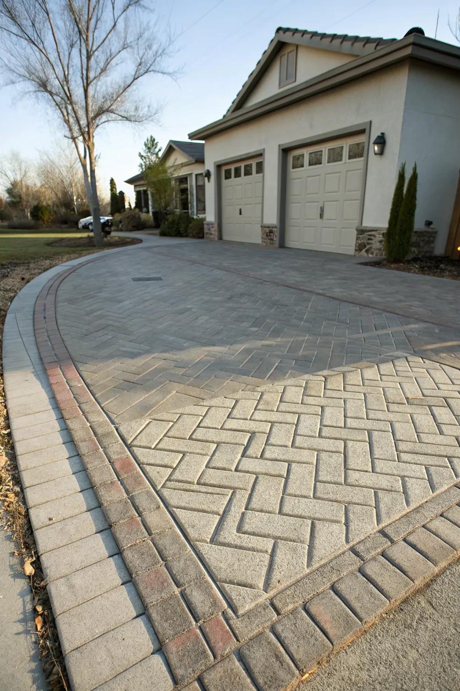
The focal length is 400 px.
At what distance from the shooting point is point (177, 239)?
17499 millimetres

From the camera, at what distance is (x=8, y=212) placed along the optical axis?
108ft

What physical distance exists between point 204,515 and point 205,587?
15.8 inches

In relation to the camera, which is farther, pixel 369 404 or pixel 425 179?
pixel 425 179

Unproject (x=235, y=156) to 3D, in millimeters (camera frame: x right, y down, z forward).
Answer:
(211, -6987, 14771)

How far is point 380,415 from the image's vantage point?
290 cm

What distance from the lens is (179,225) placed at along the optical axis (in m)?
18.7

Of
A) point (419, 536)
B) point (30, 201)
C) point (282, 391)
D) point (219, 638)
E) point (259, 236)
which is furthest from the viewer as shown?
point (30, 201)

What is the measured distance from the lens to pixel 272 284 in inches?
289

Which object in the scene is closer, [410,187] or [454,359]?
[454,359]

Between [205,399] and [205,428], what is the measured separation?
1.41 feet

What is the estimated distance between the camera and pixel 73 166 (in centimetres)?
4048

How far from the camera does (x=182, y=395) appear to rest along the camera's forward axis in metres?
3.21

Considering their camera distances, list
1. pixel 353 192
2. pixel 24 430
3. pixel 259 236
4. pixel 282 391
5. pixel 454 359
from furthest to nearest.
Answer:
pixel 259 236 > pixel 353 192 > pixel 454 359 > pixel 282 391 > pixel 24 430

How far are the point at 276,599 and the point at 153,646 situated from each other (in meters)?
0.48

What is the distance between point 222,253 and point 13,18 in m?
9.63

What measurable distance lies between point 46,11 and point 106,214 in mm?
28803

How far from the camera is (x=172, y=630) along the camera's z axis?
1464 millimetres

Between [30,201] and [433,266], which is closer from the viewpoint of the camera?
[433,266]

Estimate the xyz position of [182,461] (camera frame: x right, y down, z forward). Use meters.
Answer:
(-0.29, 0.70, 2.40)

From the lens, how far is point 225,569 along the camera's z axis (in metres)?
1.71

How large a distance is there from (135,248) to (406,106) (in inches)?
352

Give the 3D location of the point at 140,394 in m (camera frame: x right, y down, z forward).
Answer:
(-0.72, 0.40, 3.24)
